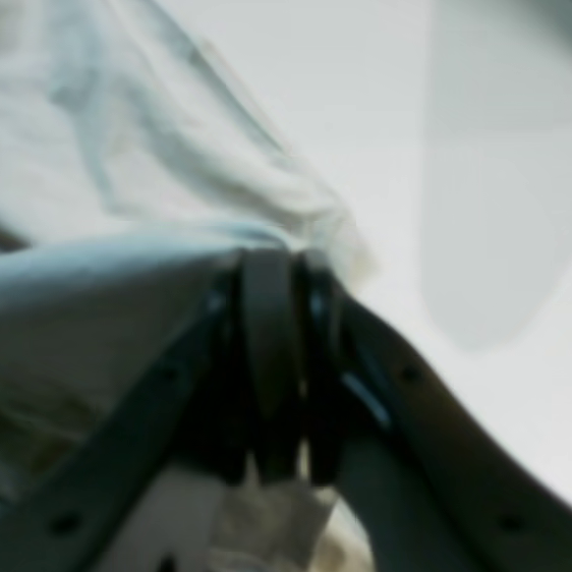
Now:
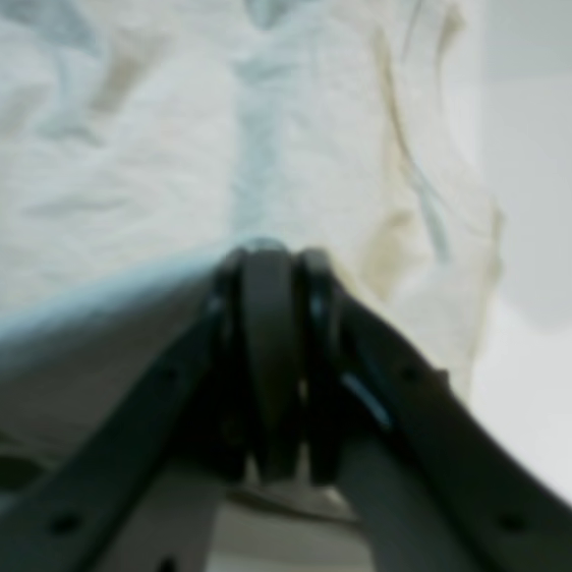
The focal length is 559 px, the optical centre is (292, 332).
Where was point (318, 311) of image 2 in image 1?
on the gripper
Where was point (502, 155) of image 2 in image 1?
[436, 201]
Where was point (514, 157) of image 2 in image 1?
[447, 203]
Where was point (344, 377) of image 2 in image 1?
on the gripper
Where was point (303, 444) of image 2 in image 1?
on the gripper
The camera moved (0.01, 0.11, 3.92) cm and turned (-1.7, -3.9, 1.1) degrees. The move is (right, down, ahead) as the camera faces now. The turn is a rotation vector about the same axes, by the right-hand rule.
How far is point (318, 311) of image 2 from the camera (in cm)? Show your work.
Match in image 1: it moves with the camera, so can't triangulate
Depth by eye ≈ 9.9 cm
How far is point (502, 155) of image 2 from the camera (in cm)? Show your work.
Match in image 1: (436, 201)
Lens distortion: small
With the camera's turn undone = (436, 201) rotated by (1.7, 3.9, -1.1) degrees = (476, 177)
Disparity in x = 476 - 502 = -26 px
Pixels from centre = 476 - 292 = 184 px
Depth = (focal length · move right - pixels from centre · move ahead) / disparity = (559 · 0.01 - 184 · 3.92) / (-26) = (5.59 - 721.28) / (-26) = -715.69 / (-26) = 27.5 cm
